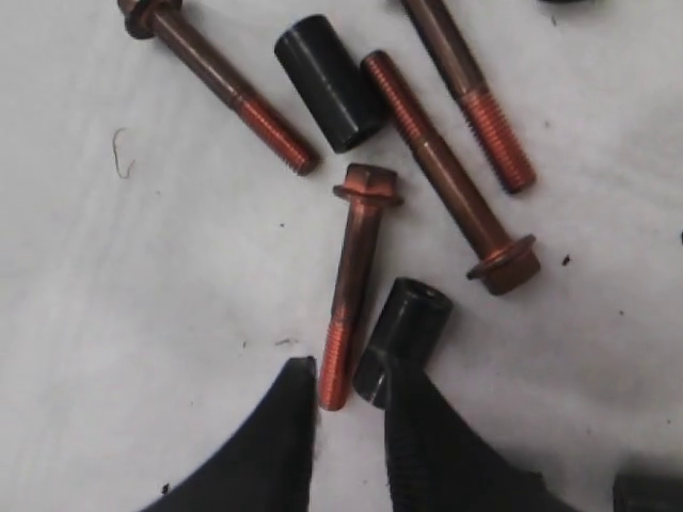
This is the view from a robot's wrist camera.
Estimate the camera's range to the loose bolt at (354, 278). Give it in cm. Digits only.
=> 15.2
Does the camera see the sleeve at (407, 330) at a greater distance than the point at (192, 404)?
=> no
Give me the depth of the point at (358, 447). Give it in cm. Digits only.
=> 17.0
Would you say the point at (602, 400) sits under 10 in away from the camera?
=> yes
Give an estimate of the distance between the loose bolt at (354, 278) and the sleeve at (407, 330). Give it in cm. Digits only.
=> 2.1
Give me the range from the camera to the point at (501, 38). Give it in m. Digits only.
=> 0.142
